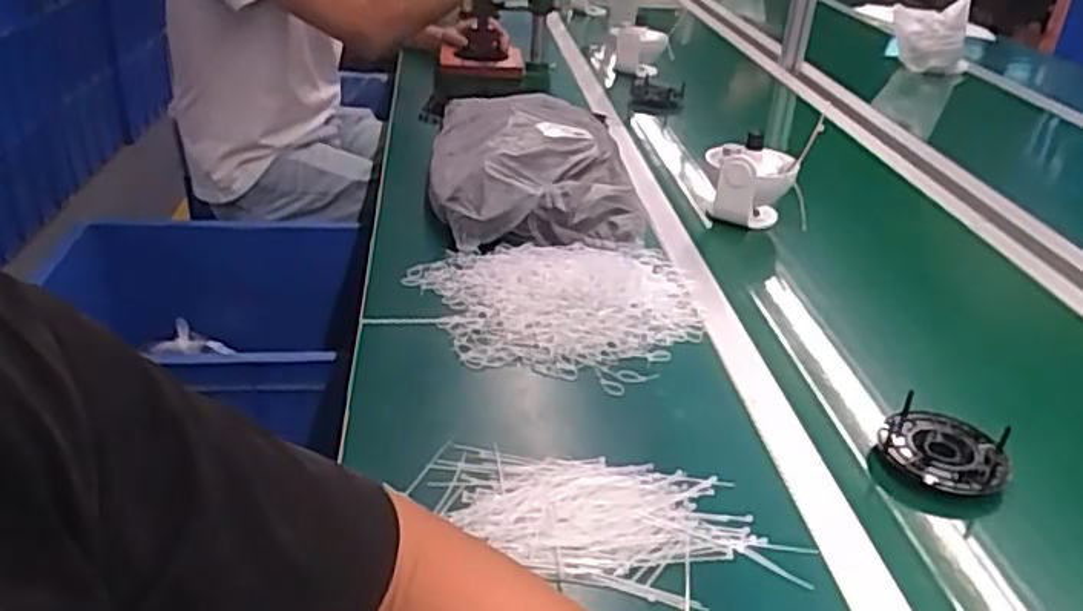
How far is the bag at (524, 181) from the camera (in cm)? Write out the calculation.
Edge pixels: (427, 199), (639, 199)
True size ≈ 27.5 cm
Size in the image = 639 - 427 = 212 px
Focal length ≈ 860 px
Depth = focal length * true size / size in the image = 860 * 27.5 / 212 = 111.6 cm
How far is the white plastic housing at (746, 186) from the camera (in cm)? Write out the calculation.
Edge pixels: (708, 167), (799, 167)
True size ≈ 12.2 cm
Size in the image = 799 - 708 = 91 px
Depth = focal length * true size / size in the image = 860 * 12.2 / 91 = 115.3 cm
